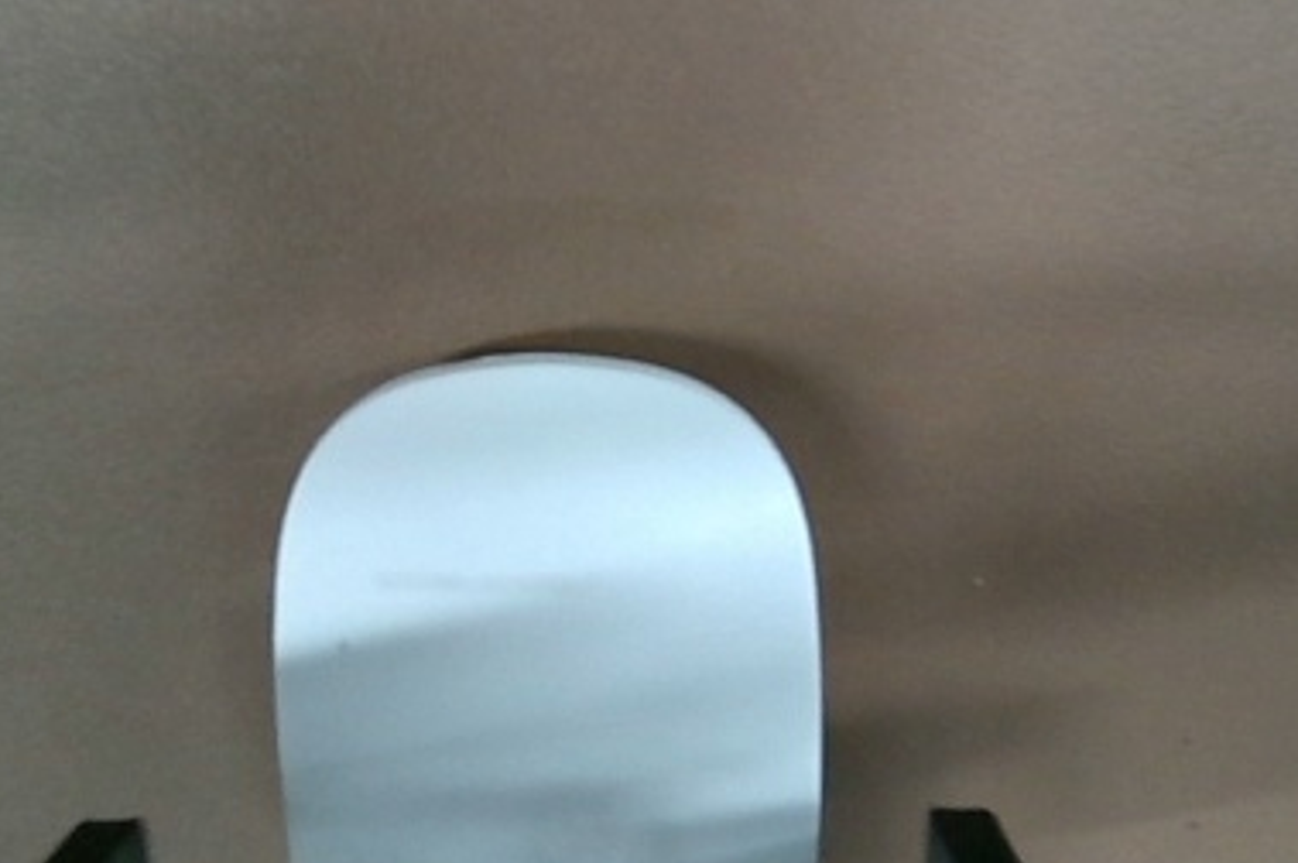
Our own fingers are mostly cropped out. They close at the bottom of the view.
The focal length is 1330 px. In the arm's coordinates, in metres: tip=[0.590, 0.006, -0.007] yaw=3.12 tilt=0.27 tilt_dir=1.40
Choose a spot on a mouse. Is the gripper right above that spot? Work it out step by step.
Mouse: at (546, 738)
Spot straight below the gripper: (543, 842)
Gap right in the image: about 0.003 m
Gap up in the image: about 0.025 m
Image right, in the arm's axes = (cos(yaw), sin(yaw)) = (cos(3.12), sin(3.12)) = (-1.000, 0.022)
Image up, in the arm's axes = (-sin(yaw), cos(yaw)) = (-0.022, -1.000)
Move = gap right * image right + gap up * image up = 0.003 * (-1.000, 0.022) + 0.025 * (-0.022, -1.000) = (-0.004, -0.025) m
Target = tip + move = (0.590, 0.006) + (-0.004, -0.025) = (0.586, -0.019) m
Distance to move = sqrt((-0.004)^2 + (-0.025)^2) = 0.025 m
Lined up (within 0.02 m)? 0.025 >= 0.02, so no
